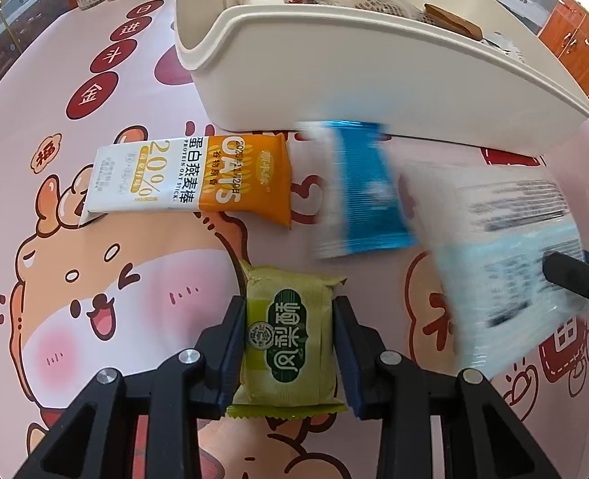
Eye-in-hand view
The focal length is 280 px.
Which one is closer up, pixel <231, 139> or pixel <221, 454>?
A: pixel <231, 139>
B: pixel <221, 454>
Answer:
B: pixel <221, 454>
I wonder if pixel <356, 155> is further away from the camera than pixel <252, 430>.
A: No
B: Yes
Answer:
B: Yes
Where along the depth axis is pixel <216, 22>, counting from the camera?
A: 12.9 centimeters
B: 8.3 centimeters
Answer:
B: 8.3 centimeters
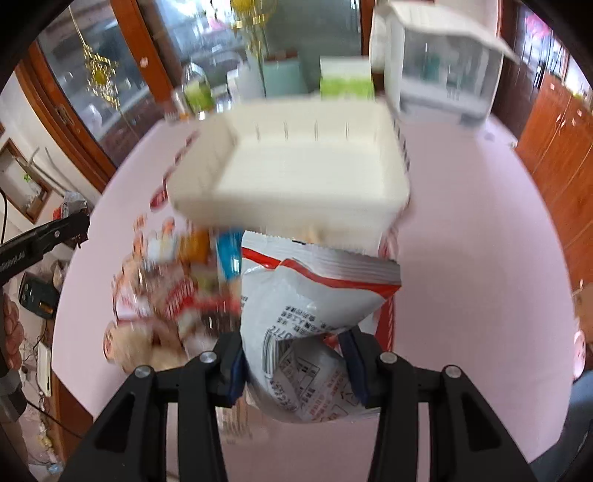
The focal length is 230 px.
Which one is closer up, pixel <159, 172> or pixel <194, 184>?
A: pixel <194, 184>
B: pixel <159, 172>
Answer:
A: pixel <194, 184>
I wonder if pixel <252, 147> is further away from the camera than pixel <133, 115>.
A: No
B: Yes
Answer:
A: No
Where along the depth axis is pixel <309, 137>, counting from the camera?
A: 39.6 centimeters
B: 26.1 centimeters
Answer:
A: 39.6 centimeters
